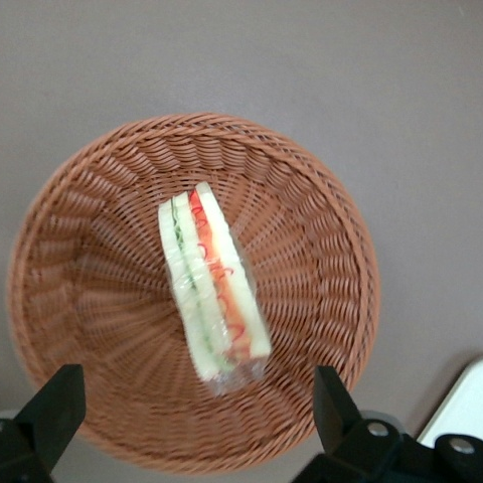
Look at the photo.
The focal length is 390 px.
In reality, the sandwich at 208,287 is 5 centimeters wide.
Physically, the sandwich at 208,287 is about 15 centimeters in length.
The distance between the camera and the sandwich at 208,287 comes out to 26 centimeters.
